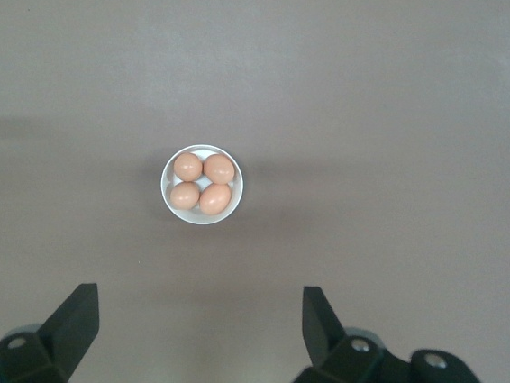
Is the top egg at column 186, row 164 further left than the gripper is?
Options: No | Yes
Yes
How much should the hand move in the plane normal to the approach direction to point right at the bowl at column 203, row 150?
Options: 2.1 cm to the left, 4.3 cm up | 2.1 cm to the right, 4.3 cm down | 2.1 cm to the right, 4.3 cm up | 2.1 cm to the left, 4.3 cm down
2.1 cm to the left, 4.3 cm up
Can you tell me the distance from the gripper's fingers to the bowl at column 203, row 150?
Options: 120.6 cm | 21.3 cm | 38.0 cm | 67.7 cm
38.0 cm
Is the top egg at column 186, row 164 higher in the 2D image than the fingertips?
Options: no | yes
yes
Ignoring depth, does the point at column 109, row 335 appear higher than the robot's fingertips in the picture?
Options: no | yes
no
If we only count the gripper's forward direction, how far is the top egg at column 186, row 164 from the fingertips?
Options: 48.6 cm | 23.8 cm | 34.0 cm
34.0 cm
